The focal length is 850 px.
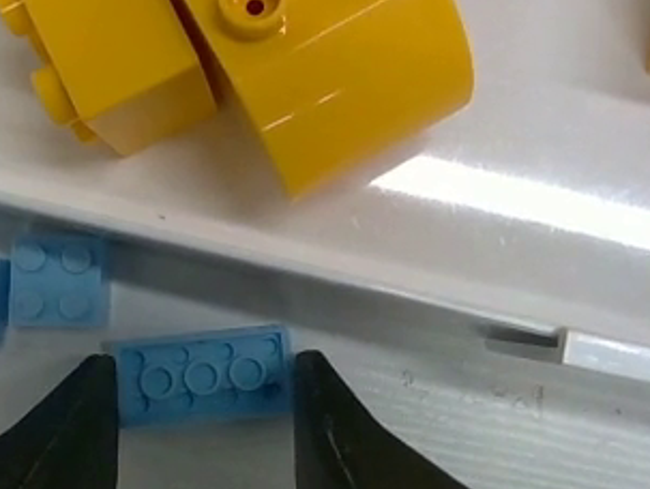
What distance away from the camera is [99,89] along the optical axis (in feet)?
0.387

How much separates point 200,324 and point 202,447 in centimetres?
2.2

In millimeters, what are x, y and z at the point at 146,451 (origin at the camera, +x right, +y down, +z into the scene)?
(-32, 37, 150)

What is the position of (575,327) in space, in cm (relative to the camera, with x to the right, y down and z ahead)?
(4.3, 1.4, 15.2)

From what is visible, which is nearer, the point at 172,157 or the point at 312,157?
the point at 312,157

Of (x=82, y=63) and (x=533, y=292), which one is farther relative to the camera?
(x=533, y=292)

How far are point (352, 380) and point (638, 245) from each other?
0.055 m

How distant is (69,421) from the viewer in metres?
0.107

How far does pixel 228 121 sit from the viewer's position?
0.151m

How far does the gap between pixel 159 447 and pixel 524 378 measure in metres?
0.066

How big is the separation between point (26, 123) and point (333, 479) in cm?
9.2

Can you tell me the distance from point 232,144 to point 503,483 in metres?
0.077

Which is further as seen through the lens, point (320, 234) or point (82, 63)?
point (320, 234)

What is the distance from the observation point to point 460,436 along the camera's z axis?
0.502 feet

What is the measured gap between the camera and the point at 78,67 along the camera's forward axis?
0.118 metres

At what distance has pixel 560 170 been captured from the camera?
0.153m

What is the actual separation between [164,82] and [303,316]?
5.2cm

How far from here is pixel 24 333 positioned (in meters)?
0.150

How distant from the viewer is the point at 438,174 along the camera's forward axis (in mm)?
152

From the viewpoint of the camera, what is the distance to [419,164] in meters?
0.152

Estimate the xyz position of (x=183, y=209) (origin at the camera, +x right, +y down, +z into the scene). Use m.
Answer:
(-0.025, -0.006, 0.150)
